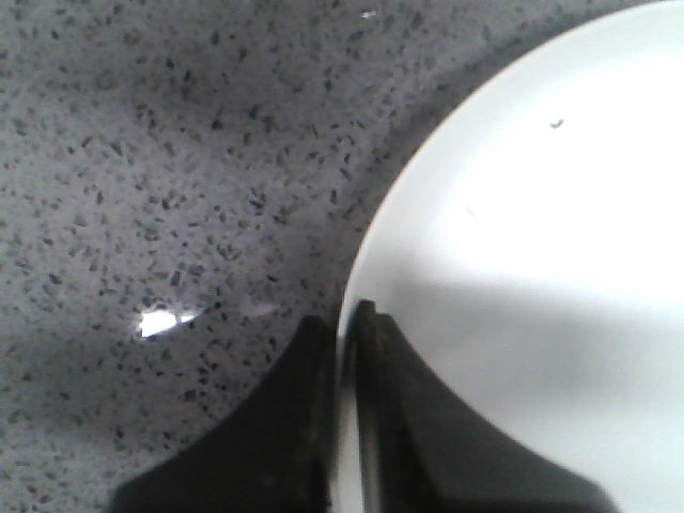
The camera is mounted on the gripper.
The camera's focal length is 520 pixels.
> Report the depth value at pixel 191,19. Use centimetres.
Close to 12.2 centimetres.
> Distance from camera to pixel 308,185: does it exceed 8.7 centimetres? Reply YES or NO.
YES
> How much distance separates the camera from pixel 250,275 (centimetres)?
Somewhere near 12.5 centimetres.
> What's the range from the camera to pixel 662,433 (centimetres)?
14.0 centimetres.
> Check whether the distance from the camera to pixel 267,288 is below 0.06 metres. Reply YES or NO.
NO
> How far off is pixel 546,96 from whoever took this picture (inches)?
About 5.1 inches from the camera.
